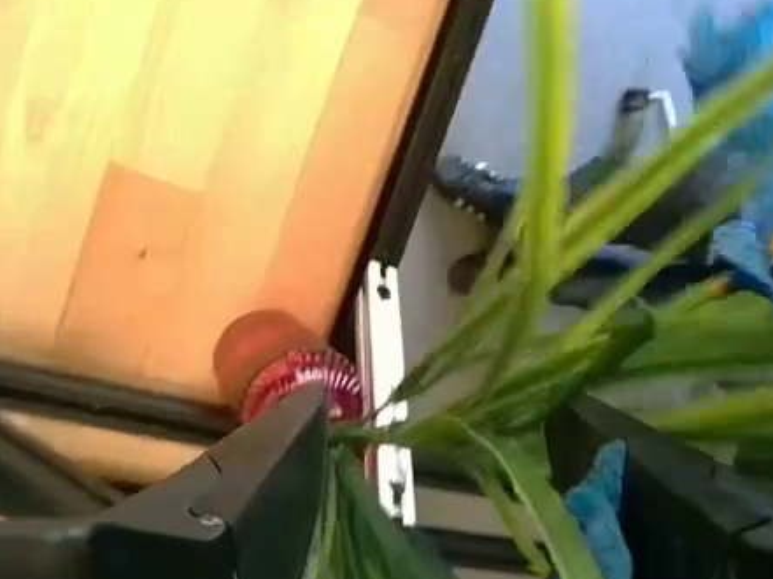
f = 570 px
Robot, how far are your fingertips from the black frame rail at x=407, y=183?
249 mm
